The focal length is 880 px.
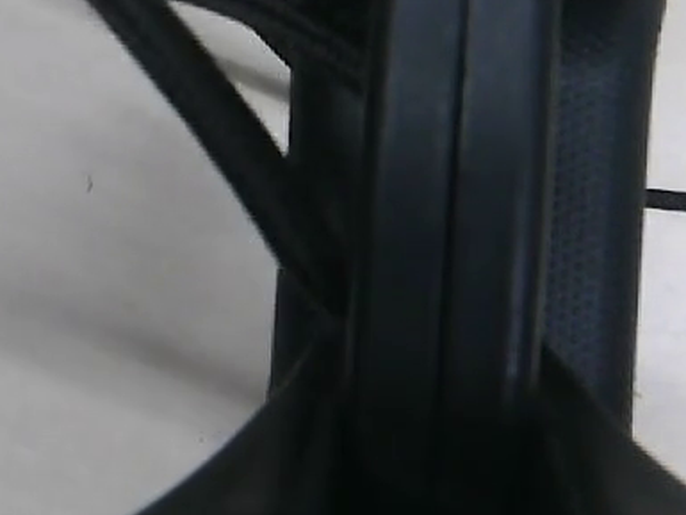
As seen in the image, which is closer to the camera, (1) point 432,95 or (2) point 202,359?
(1) point 432,95

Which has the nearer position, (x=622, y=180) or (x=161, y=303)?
(x=622, y=180)

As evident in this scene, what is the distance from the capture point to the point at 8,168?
0.32 m

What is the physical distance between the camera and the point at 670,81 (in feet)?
0.95

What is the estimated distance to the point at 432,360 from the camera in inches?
4.02

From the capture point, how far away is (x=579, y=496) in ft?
0.25

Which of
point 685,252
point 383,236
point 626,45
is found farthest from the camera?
point 685,252

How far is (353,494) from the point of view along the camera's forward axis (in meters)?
0.08

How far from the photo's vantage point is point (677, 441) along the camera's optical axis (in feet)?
0.97

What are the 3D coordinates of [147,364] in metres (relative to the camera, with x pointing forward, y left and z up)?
(0.316, 0.068, -0.037)

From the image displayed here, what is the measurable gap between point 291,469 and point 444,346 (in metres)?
0.03

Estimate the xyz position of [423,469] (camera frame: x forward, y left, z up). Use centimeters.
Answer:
(10.0, -0.9, -2.4)

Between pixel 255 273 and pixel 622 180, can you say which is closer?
pixel 622 180

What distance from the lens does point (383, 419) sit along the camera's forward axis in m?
0.10

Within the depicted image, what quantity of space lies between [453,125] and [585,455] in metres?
0.04

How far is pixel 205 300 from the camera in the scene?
313 mm

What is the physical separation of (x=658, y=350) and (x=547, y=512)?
240mm

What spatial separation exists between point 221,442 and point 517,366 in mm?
227

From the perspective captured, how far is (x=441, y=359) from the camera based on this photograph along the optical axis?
4.02 inches

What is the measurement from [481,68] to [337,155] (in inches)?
1.73

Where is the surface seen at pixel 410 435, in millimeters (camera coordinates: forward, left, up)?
(101, -8, -20)

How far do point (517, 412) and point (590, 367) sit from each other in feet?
0.15

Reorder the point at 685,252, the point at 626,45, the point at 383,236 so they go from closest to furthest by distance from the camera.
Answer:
the point at 383,236 < the point at 626,45 < the point at 685,252
